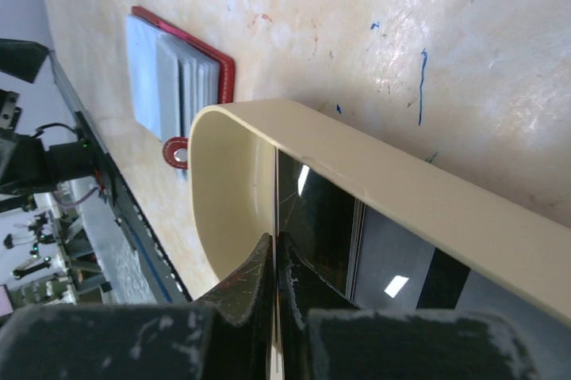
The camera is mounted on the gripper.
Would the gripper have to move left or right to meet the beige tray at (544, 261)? Looks like right.
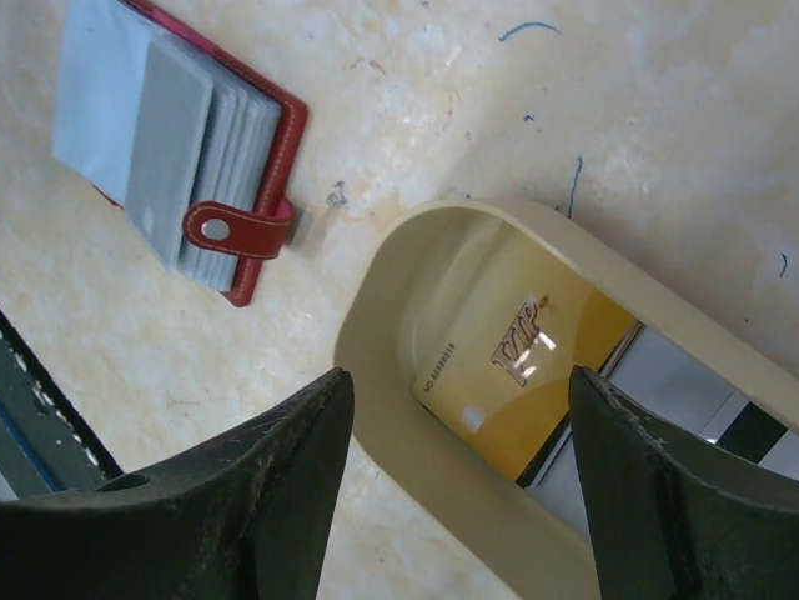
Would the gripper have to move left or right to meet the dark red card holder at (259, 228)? Looks like left.
